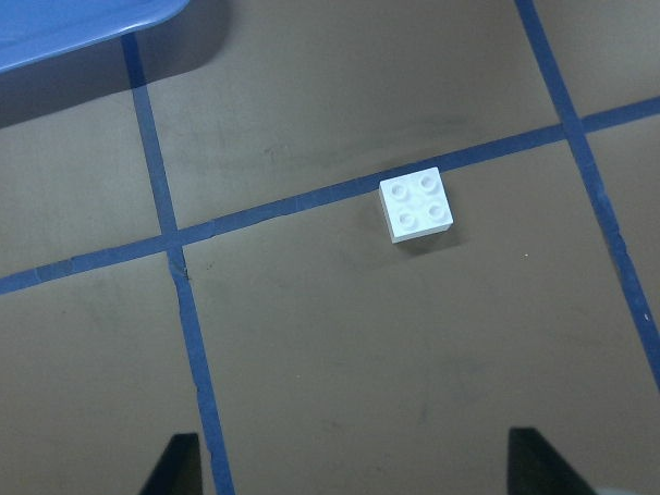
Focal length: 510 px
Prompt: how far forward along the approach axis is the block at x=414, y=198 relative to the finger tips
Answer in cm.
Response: about 11.9 cm

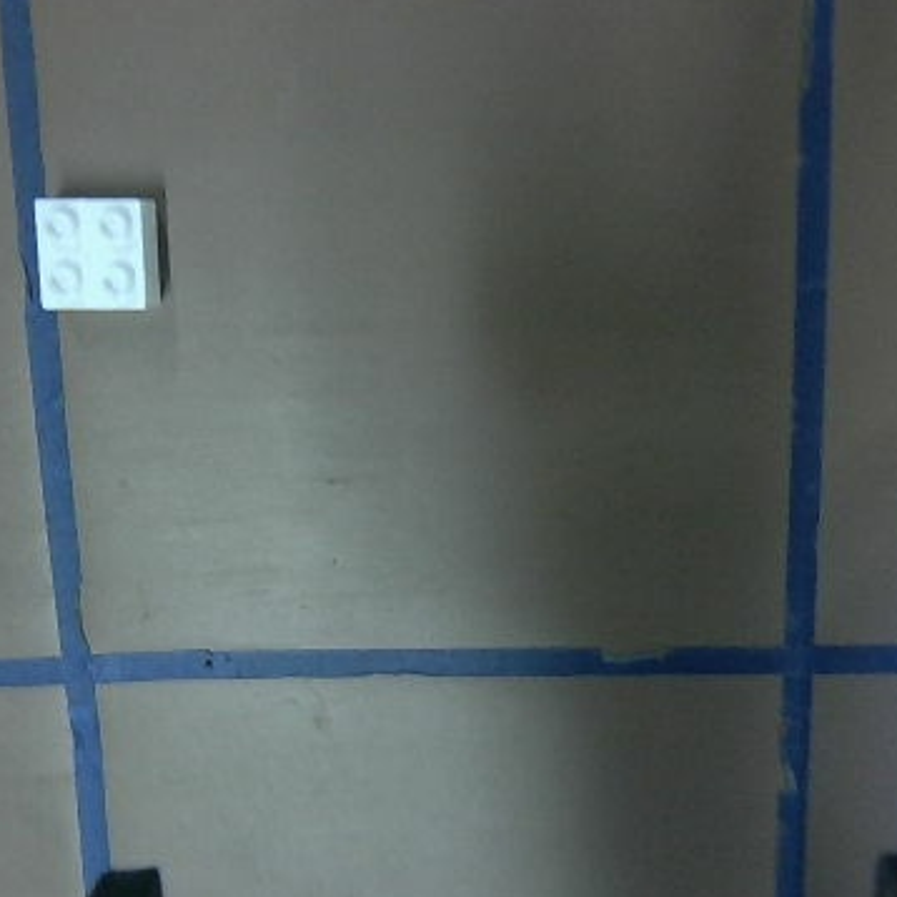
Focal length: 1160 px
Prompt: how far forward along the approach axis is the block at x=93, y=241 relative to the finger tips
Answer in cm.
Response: about 21.6 cm

